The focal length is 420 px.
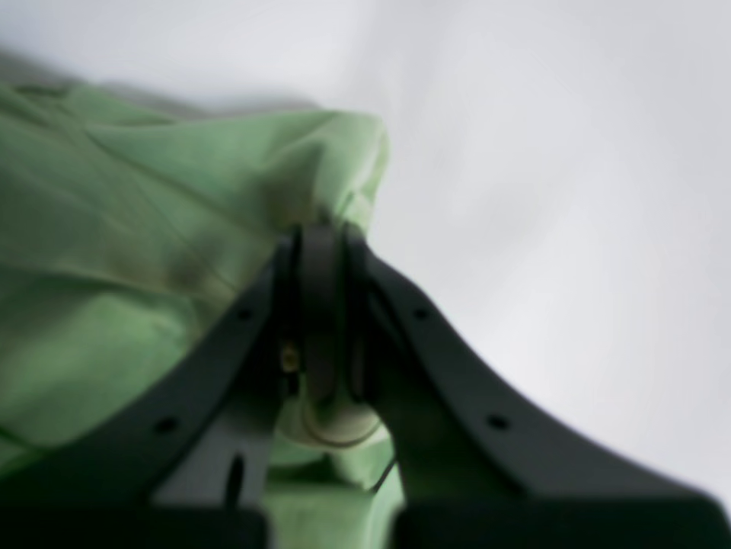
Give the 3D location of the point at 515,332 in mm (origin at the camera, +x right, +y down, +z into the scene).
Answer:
(92, 36, 266)

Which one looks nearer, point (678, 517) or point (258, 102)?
point (678, 517)

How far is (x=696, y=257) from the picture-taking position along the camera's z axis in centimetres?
30.0

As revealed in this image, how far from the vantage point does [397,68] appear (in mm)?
243

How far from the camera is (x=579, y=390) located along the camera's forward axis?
280mm

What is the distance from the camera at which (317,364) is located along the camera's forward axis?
0.097 m

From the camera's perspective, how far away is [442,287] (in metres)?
0.251

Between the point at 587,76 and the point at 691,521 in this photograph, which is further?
the point at 587,76

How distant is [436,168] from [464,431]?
0.689 ft

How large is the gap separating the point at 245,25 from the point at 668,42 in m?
0.274

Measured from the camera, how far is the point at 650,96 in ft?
0.942

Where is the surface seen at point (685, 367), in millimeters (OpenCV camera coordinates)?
(219, 64, 303)

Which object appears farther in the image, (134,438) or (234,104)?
(234,104)

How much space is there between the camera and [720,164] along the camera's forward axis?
30.4 centimetres

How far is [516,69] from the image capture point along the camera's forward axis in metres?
0.261

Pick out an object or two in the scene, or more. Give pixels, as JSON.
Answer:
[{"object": "t-shirt", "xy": [36, 252]}]

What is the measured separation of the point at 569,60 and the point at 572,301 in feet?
0.495

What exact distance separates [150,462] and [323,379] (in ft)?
0.169
